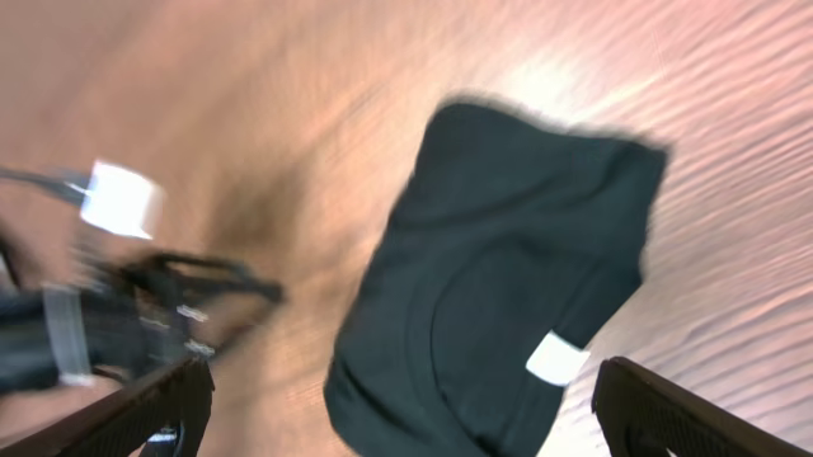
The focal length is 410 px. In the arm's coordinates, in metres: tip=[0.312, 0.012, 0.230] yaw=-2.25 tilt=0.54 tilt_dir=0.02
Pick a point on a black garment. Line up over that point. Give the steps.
Black garment: at (503, 265)
Where the gripper would land: (511, 270)
Gap right in the image ≈ -0.006 m
Gap up in the image ≈ 0.003 m
Image right, in the arm's axes = (cos(yaw), sin(yaw)) = (cos(-2.25), sin(-2.25)) = (-0.628, -0.778)
Image up, in the arm's axes = (-sin(yaw), cos(yaw)) = (0.778, -0.628)
Move = gap right · image right + gap up · image up = -0.006 · (-0.628, -0.778) + 0.003 · (0.778, -0.628) = (0.006, 0.003) m
Target = tip + move = (0.312, 0.012) + (0.006, 0.003) = (0.318, 0.015) m
Length of the move = √(0.006² + 0.003²) = 0.007 m
Lined up before moving (within 0.02 m)? 0.007 < 0.02, so yes
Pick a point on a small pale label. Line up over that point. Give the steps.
Small pale label: at (557, 359)
Where the gripper would land: (511, 270)
Gap right in the image ≈ 0.031 m
Gap up in the image ≈ -0.061 m
Image right, in the arm's axes = (cos(yaw), sin(yaw)) = (cos(-2.25), sin(-2.25)) = (-0.628, -0.778)
Image up, in the arm's axes = (-sin(yaw), cos(yaw)) = (0.778, -0.628)
Move = gap right · image right + gap up · image up = 0.031 · (-0.628, -0.778) + (-0.061) · (0.778, -0.628) = (-0.067, 0.014) m
Target = tip + move = (0.312, 0.012) + (-0.067, 0.014) = (0.245, 0.026) m
Length of the move = √((-0.067)² + 0.014²) = 0.068 m
Lined up before moving (within 0.02 m)? 0.068 ≥ 0.02, so no
